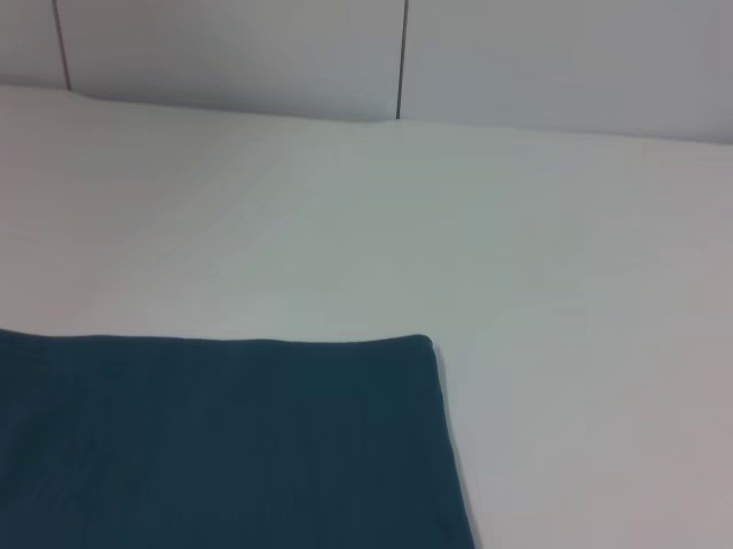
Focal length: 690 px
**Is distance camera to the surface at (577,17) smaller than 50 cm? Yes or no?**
no

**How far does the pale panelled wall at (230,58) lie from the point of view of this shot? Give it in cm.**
74.6 cm

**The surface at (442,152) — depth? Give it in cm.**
71.6 cm

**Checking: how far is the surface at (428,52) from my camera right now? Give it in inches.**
28.9 in

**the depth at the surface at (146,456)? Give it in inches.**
14.0 in

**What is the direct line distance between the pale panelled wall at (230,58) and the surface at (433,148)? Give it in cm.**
23.8 cm

